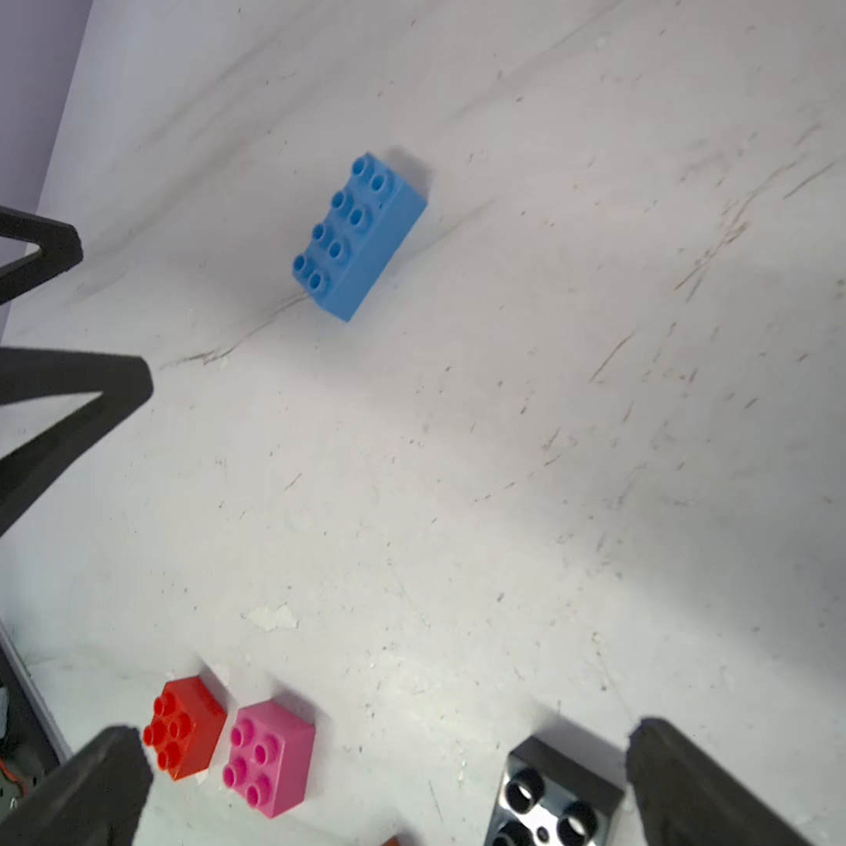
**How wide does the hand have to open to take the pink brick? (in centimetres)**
3.6 cm

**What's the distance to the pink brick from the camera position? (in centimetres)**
22.2 cm

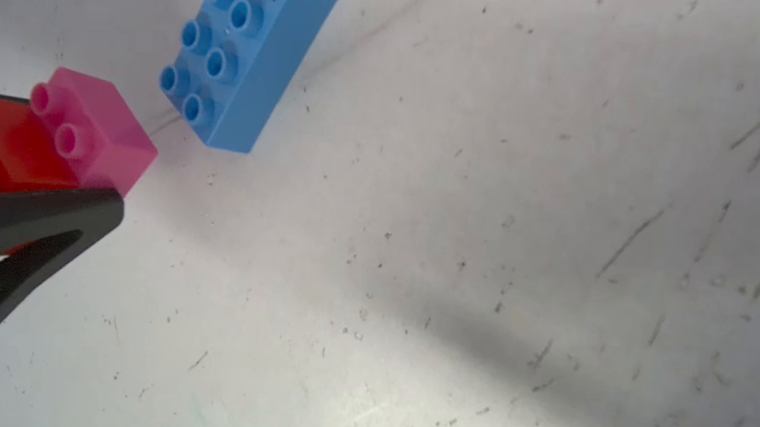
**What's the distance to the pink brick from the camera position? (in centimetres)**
13.8 cm

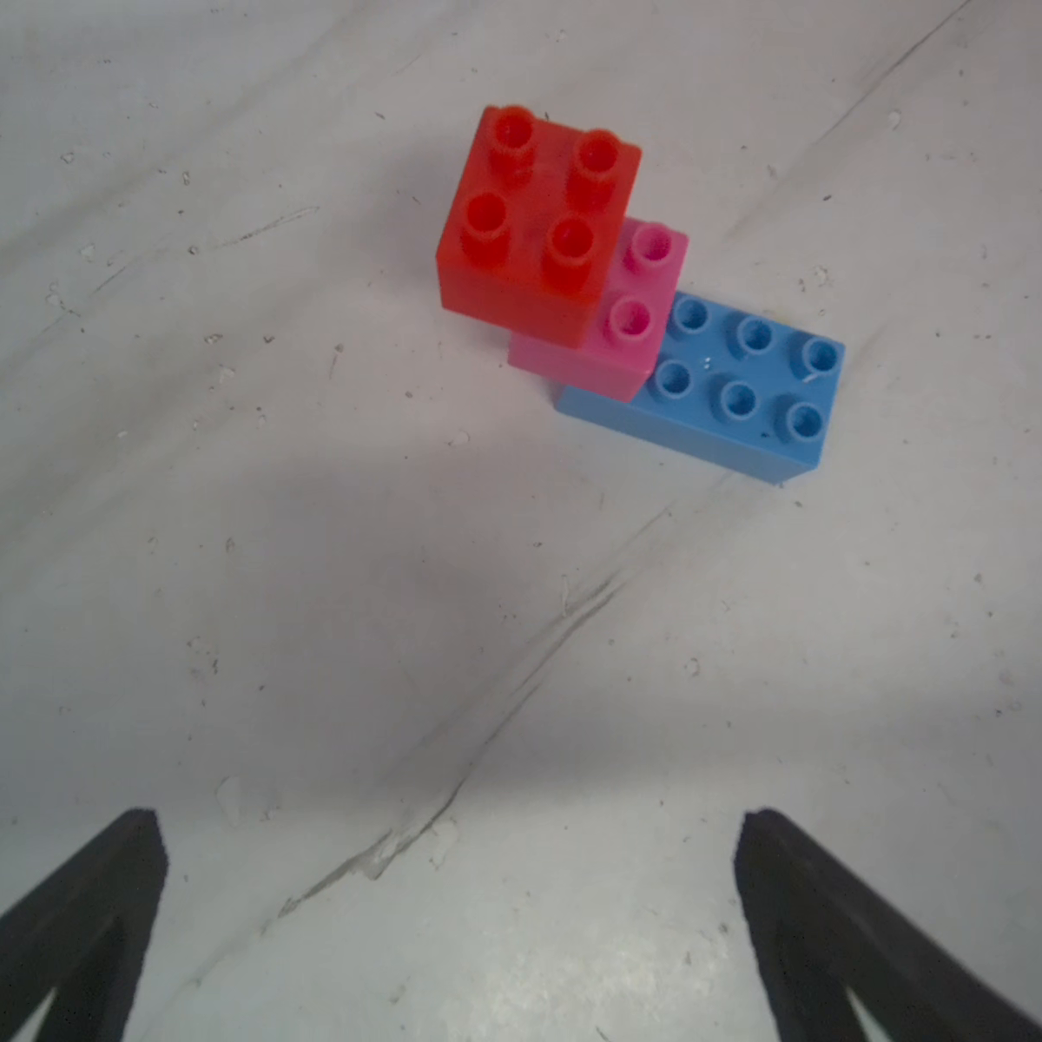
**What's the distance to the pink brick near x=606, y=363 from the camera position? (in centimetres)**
12.6 cm

